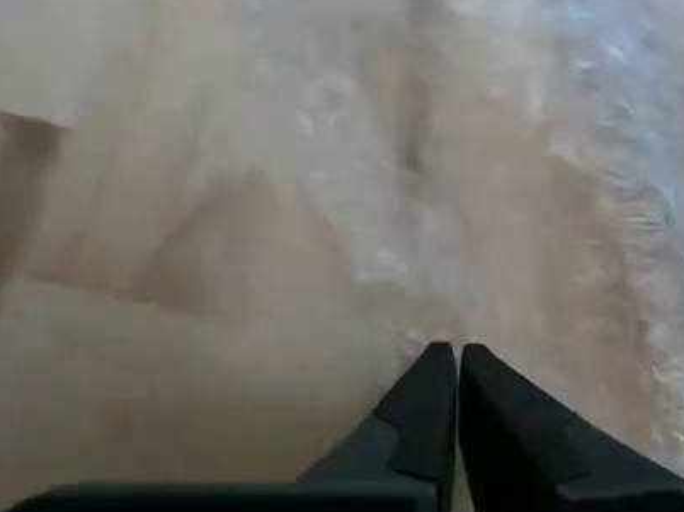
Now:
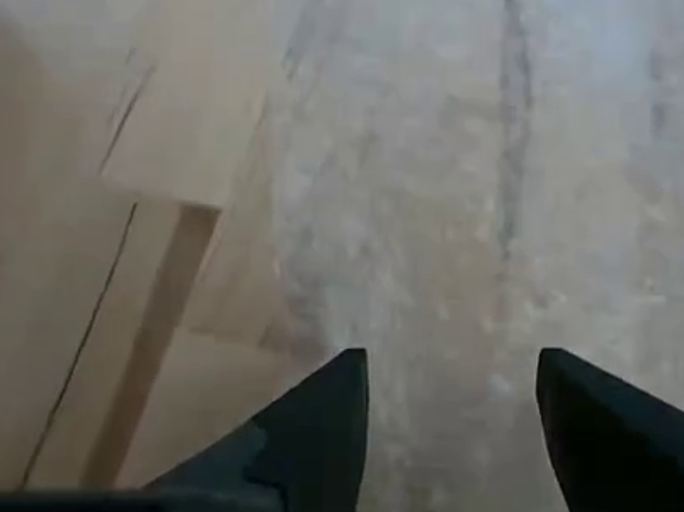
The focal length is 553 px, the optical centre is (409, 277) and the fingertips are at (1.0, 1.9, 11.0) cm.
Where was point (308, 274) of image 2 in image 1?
[186, 207]
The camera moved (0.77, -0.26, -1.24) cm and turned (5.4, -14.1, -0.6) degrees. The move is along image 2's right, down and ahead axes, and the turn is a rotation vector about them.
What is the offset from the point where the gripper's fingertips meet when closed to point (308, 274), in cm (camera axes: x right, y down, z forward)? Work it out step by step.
Match in image 1: (186, 207)
Lens distortion: small
Corrected for the turn = (186, 207) rotated by (-5.4, 14.1, 0.6) degrees = (334, 261)
Shift in x = 334 - 308 = 26 px
Pixels from centre = 334 - 409 = -75 px
Depth = (focal length * move right - pixels from centre * move ahead) / shift = (553 * 0.77 - (-75) * (-1.24)) / 26 = (425.81 - 93) / 26 = 332.81 / 26 = 12.8 cm
Right of the camera = (x - centre x) * depth / focal length = (308 - 409) * 12.8 / 553 = -2.3 cm
Down from the camera = (y - centre y) * depth / focal length = (274 - 277) * 12.8 / 553 = -0.1 cm
From the fingertips = (right, down, depth) - fingertips = (-2.3, -0.1, 12.8) - (1.0, 1.9, 11.0) = (-3.3, -2.0, 1.8) cm
Between the fingers? no
